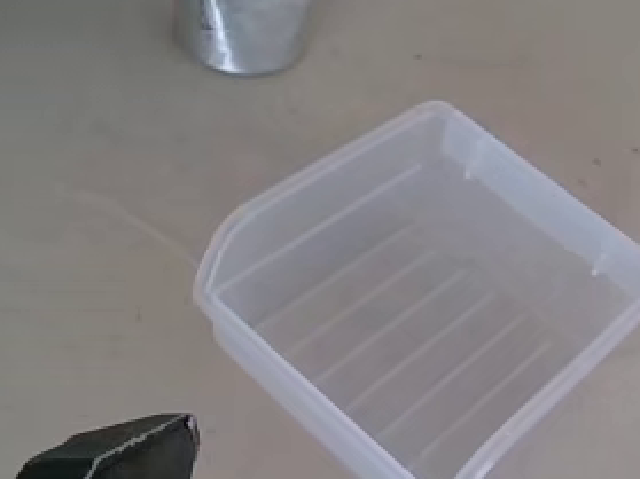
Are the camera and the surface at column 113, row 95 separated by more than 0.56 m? no
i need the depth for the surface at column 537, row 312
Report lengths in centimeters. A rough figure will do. 31 cm or so.
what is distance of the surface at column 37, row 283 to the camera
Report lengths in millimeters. The surface at column 37, row 283 sits about 289 mm away.
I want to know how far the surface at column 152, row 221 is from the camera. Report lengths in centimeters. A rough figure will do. I'd estimate 31 cm.
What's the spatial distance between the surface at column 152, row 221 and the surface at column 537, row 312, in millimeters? Close to 134 mm.
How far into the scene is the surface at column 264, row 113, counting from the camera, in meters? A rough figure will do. Somewhere near 0.36 m.
